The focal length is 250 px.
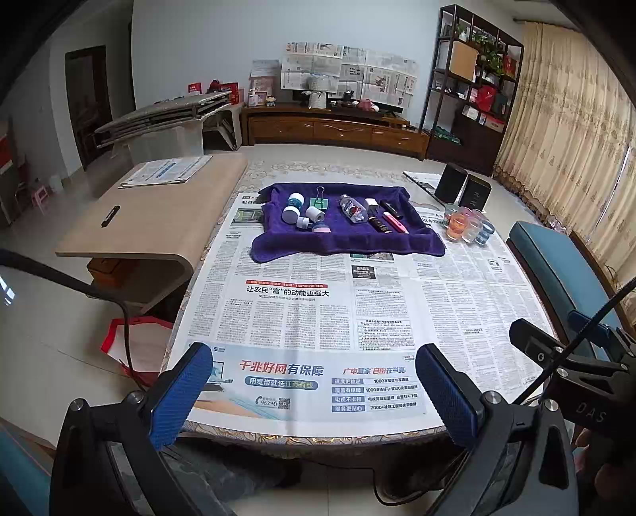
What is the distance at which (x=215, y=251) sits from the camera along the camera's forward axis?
1.445 feet

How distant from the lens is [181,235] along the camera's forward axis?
0.401 metres

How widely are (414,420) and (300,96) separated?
8.121ft

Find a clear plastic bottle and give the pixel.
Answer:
(353, 208)

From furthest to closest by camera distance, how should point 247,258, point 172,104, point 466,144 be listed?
point 466,144 → point 172,104 → point 247,258

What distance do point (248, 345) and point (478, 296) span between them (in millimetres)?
431

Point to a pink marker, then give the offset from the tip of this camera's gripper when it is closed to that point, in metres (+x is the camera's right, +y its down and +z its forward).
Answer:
[394,222], offset (0.182, -0.157, 0.392)

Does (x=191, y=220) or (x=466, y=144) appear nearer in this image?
(x=191, y=220)

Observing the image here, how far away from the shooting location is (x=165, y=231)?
0.406 meters

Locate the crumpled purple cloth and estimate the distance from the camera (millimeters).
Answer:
(346, 238), 444 millimeters

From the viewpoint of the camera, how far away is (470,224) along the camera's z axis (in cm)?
49.9

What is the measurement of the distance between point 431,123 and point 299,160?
1.650 metres

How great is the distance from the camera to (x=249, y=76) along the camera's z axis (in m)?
1.813

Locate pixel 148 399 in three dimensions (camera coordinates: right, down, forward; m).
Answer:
(-0.058, 0.043, 0.063)

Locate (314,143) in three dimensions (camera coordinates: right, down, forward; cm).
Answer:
(0.2, -128.2, 212.1)

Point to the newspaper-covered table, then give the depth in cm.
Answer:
[318,313], 36.5 cm

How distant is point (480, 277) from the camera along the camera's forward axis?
0.445 m

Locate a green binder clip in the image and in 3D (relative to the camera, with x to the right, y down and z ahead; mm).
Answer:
[319,202], at (13, -169, 545)

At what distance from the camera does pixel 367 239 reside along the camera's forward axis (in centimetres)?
44.7

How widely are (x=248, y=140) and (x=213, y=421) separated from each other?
7.741 ft

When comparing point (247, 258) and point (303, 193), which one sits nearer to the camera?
point (247, 258)

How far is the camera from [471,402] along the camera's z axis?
64 mm
